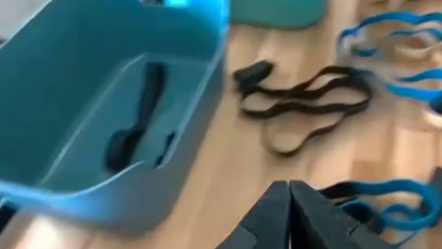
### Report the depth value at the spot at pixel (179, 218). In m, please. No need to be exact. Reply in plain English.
Looking through the camera, the spot at pixel (179, 218) is about 0.33 metres away.

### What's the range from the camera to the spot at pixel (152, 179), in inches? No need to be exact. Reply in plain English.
In camera coordinates, the spot at pixel (152, 179) has a depth of 11 inches.

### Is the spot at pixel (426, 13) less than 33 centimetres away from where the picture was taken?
no

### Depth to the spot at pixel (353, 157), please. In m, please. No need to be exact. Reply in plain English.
The spot at pixel (353, 157) has a depth from the camera of 0.34 metres.

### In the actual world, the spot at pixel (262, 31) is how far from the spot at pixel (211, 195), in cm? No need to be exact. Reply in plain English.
Measured point to point, the spot at pixel (262, 31) and the spot at pixel (211, 195) are 26 centimetres apart.

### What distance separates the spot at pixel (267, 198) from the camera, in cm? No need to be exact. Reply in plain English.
The spot at pixel (267, 198) appears at a camera distance of 9 centimetres.

